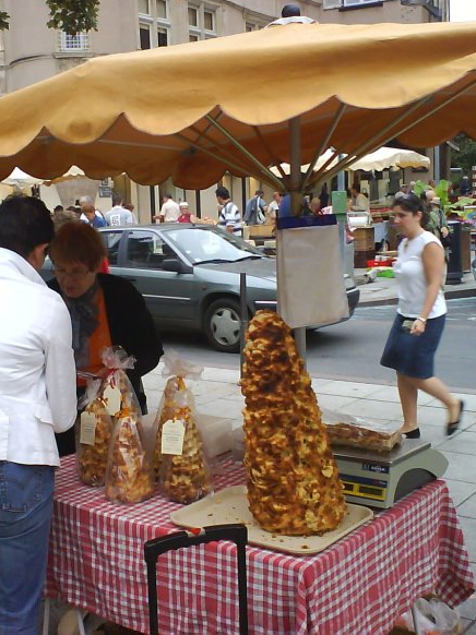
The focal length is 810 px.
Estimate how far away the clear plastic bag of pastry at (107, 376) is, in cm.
313.1
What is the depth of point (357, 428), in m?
2.945
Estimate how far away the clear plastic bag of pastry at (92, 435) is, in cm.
312.9
